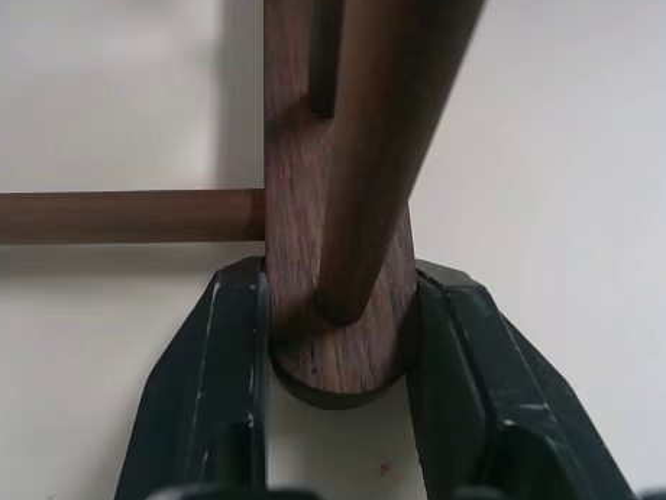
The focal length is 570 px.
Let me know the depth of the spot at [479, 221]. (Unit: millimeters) It's about 109 millimeters away.
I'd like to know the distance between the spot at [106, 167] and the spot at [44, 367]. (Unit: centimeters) I get 3.9 centimeters.
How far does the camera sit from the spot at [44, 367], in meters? I'd say 0.097 meters.
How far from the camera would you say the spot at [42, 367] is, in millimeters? Somewhere near 97 millimeters.
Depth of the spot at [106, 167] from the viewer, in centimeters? It's about 10.9 centimeters away.
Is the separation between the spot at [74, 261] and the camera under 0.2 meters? Yes.
